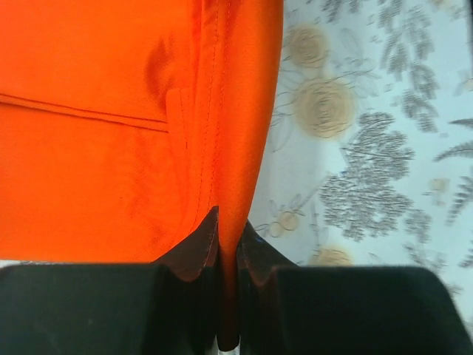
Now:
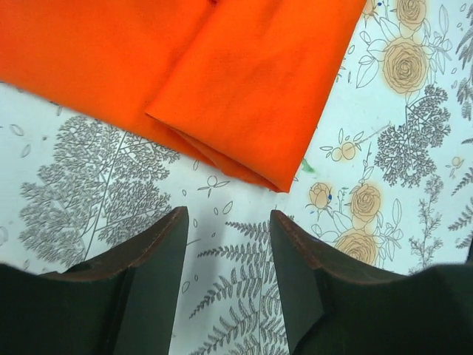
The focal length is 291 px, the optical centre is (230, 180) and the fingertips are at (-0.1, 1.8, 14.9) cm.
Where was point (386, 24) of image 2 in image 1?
[284, 76]
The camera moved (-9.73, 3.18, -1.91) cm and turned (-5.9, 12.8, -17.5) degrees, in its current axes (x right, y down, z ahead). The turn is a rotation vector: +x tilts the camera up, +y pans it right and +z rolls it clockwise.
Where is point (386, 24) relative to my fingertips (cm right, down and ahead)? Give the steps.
Same point in image 1: (284, 76)
Lens distortion: small
Without the rotation = (284, 76) rotated by (5.9, -12.8, 17.5) degrees = (254, 57)
Parallax in x = 254 - 386 = -132 px
Pixels from centre = 254 - 230 = 24 px
Depth = (focal length * move right - pixels from centre * move ahead) / parallax = (291 * (-9.73) - 24 * (-1.91)) / (-132) = (-2831.43 - (-45.84)) / (-132) = -2785.59 / (-132) = 21.1 cm
Right of the camera ≈ 11.5 cm
Down from the camera ≈ -11.4 cm
From the fingertips = (right, down, depth) - fingertips = (11.5, -11.4, 21.1) - (-0.1, 1.8, 14.9) = (11.6, -13.2, 6.2) cm
Would the fingertips close on that exact spot? no
